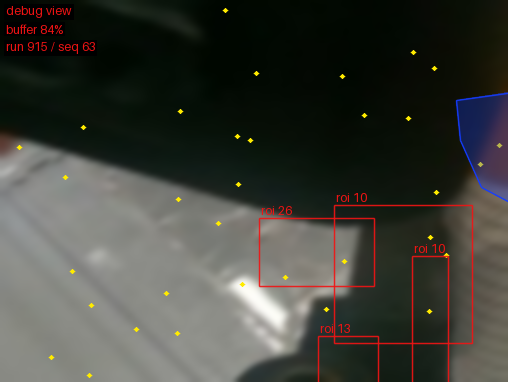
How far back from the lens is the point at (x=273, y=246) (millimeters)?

257

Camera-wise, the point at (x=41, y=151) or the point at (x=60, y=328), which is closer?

point at (x=60, y=328)

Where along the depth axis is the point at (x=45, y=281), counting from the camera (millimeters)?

263

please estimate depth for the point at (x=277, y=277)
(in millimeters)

249

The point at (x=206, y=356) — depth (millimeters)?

233

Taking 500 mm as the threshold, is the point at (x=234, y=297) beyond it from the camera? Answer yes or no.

no

